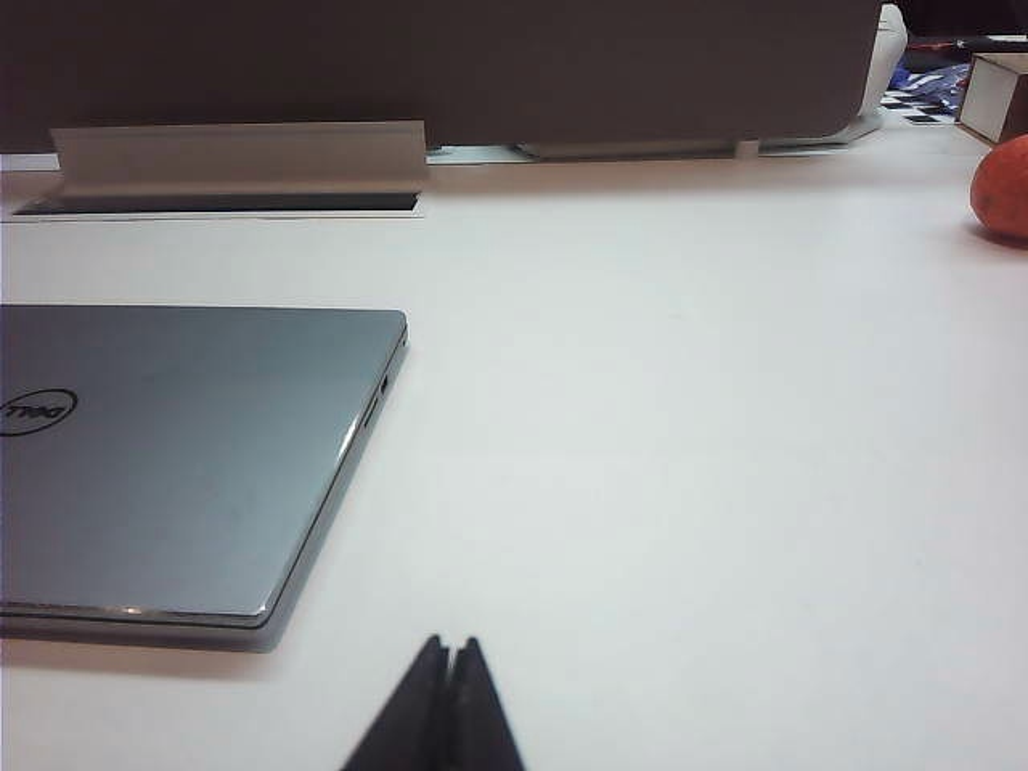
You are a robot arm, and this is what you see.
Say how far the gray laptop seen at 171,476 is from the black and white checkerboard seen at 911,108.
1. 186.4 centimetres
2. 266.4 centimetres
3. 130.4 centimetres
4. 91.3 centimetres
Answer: 4
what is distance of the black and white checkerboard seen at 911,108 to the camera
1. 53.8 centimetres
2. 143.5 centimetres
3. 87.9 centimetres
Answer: 3
